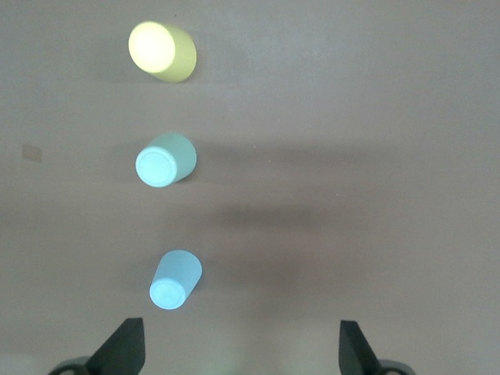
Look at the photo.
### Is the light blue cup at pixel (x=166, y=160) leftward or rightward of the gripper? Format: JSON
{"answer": "left"}

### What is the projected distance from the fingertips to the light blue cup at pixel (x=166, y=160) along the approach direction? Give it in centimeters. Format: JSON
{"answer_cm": 29.2}

